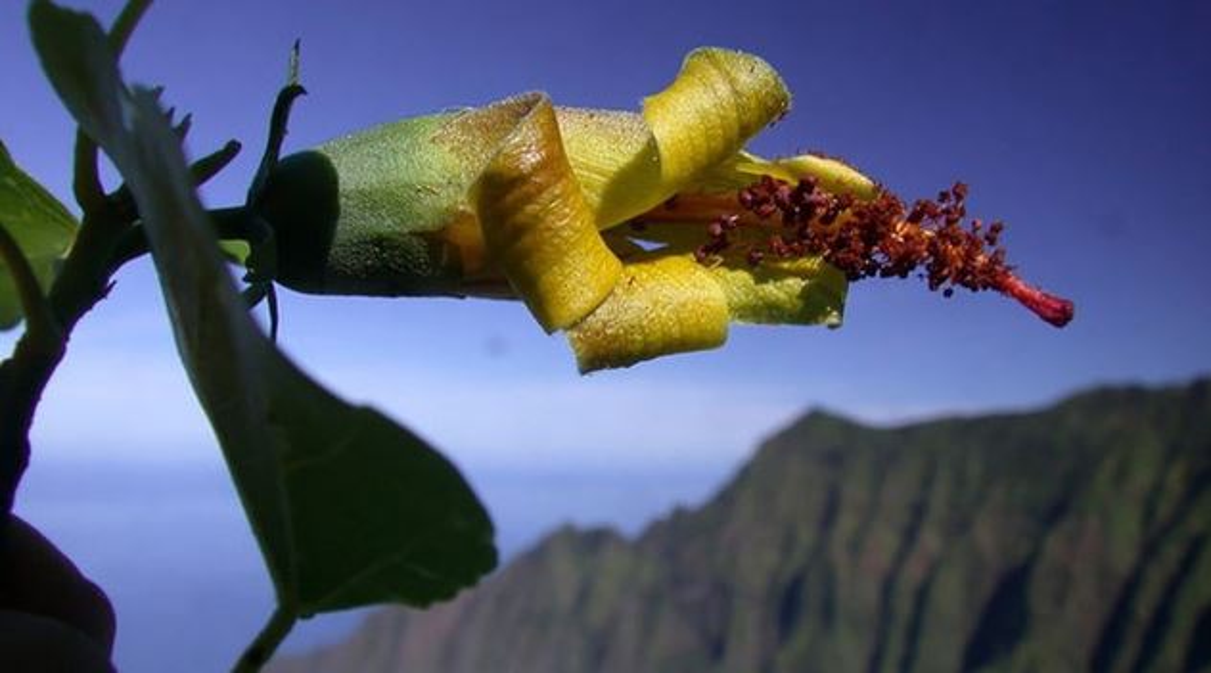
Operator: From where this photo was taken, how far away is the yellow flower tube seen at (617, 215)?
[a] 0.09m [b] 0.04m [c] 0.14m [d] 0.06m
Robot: [c] 0.14m
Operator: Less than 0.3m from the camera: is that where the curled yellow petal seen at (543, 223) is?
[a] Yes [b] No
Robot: [a] Yes
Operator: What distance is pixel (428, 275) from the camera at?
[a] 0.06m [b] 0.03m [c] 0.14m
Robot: [c] 0.14m
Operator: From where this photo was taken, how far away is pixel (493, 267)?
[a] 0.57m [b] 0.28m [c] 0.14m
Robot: [c] 0.14m
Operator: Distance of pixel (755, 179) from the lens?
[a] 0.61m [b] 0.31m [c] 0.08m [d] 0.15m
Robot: [d] 0.15m
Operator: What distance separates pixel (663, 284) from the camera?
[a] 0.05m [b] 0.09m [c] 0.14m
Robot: [c] 0.14m
